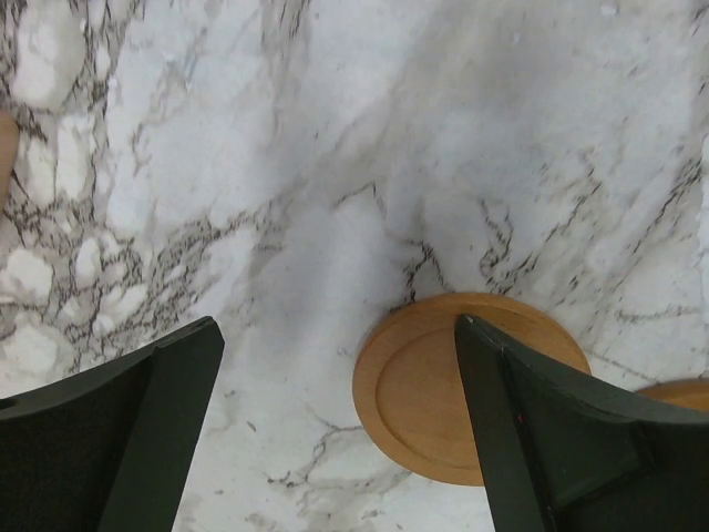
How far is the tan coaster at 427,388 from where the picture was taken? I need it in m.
0.167 m.
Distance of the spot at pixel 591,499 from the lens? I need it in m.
0.067 m.
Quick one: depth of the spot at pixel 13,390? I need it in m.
0.220 m.
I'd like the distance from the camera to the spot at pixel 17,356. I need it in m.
0.209 m.
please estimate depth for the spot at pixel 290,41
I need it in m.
0.130 m.
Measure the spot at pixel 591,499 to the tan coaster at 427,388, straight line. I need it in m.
0.100 m.
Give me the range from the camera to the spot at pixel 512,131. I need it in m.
0.130 m.
